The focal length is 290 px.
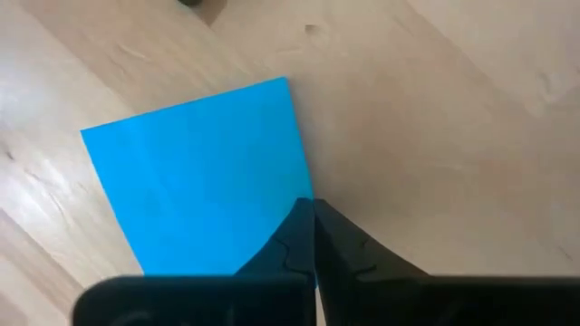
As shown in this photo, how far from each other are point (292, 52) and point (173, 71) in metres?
0.04

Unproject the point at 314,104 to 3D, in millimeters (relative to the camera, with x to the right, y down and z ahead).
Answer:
(8, -19, 93)

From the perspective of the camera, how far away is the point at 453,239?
3.70 inches

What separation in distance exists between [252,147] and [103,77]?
5.9 centimetres

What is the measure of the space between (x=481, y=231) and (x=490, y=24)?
0.198 feet

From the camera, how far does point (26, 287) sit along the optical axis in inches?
5.44

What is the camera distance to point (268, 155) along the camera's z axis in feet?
0.34

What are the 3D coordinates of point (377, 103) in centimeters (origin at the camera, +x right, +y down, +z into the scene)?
(2.7, -1.8, 8.9)

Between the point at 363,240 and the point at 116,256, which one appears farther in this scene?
the point at 116,256

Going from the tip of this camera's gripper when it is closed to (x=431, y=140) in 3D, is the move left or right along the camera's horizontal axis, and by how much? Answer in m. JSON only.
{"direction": "right", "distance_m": 0.032}

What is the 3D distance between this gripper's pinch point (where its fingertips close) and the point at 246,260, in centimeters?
3.4

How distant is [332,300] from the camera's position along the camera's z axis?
0.08 metres

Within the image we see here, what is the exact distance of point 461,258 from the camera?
9.5 cm

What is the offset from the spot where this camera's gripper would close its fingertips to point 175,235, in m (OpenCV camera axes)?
(-0.055, 0.010, 0.006)

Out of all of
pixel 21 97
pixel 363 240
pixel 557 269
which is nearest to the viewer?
pixel 363 240

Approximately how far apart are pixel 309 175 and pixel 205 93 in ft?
0.15

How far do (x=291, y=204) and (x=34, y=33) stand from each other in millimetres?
111

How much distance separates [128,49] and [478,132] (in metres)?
0.12

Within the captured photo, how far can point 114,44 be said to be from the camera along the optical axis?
101 millimetres

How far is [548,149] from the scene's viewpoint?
0.08 meters

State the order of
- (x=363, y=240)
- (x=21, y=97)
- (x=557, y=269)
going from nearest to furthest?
(x=363, y=240) < (x=557, y=269) < (x=21, y=97)

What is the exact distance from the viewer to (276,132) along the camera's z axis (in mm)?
100

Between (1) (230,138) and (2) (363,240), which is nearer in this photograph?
(2) (363,240)

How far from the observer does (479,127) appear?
0.09 meters

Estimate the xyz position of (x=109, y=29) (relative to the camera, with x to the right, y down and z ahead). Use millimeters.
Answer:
(-61, -46, 100)

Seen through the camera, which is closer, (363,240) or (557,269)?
(363,240)

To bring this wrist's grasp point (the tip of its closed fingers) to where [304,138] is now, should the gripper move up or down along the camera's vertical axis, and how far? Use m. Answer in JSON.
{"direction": "up", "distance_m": 0.027}
